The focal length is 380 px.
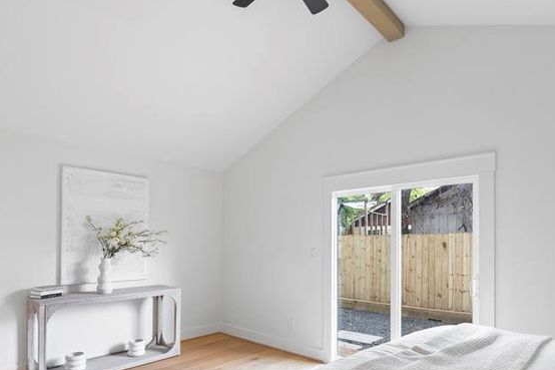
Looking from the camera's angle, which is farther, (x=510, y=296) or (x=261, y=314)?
(x=261, y=314)

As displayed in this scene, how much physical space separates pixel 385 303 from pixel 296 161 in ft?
5.74

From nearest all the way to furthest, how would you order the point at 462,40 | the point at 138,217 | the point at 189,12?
the point at 189,12, the point at 462,40, the point at 138,217

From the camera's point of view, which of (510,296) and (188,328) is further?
(188,328)

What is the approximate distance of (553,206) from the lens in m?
2.85

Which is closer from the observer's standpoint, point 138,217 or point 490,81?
point 490,81

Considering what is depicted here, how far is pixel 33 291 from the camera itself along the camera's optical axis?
3013mm

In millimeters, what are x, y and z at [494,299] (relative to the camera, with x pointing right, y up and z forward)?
(1630, -881, 3004)

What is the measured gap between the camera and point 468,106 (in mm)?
3289

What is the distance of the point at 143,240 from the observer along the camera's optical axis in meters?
4.04

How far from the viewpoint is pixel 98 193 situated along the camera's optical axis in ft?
12.3

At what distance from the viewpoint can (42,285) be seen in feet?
10.6

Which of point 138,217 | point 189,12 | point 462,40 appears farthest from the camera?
point 138,217

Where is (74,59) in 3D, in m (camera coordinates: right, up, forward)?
(-1.55, 0.95, 2.87)

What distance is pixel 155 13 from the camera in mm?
2771

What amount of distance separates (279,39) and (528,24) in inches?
72.2

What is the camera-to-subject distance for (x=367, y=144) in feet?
12.6

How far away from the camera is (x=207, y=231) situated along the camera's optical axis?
484cm

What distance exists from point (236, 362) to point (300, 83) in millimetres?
2896

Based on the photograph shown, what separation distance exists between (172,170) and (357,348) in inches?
111

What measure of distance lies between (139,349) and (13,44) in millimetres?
2835

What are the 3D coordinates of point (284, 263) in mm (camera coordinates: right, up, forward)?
(57, -895, 4277)

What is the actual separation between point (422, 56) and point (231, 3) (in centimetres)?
173
